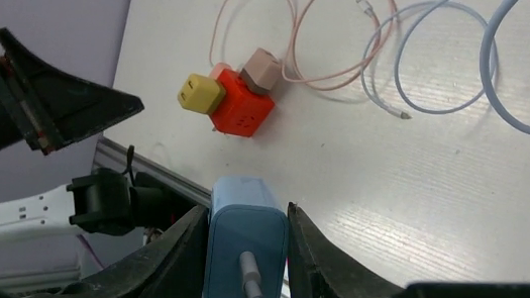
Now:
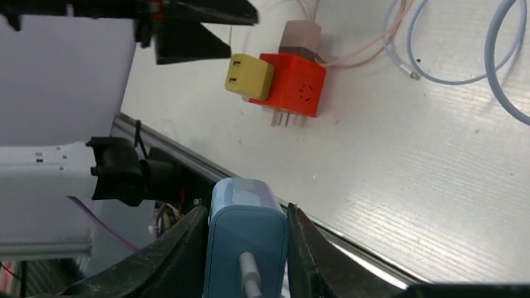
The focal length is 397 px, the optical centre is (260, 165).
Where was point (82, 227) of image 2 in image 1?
[70, 253]
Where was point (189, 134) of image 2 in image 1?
[176, 158]
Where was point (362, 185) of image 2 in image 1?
[351, 206]
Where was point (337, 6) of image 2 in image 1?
[317, 31]
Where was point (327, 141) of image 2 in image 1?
[314, 164]
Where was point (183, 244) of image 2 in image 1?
on the gripper
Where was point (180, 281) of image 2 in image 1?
on the gripper
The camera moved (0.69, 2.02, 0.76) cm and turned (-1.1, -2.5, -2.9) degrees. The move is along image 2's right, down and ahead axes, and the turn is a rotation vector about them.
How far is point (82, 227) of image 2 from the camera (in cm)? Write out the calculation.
Match in image 1: (70, 253)
Lens distortion: small
Without the rotation = (70, 253) rotated by (1.1, 2.5, 2.9) degrees = (88, 234)
Disparity in y = 234 - 227 = 7 px, too small to triangulate
Depth by eye ≈ 85.9 cm
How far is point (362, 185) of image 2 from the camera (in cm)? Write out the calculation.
Match in image 1: (351, 206)
Lens distortion: small
Without the rotation = (351, 206) rotated by (1.1, 2.5, 2.9) degrees = (367, 204)
Disparity in y = 204 - 185 = 19 px
Pixels from centre = 204 - 165 = 39 px
Depth = (focal length * move down - pixels from centre * move ahead) / disparity = (397 * 2.02 - 39 * 0.76) / 19 = (801.94 - 29.64) / 19 = 772.3 / 19 = 40.6 cm
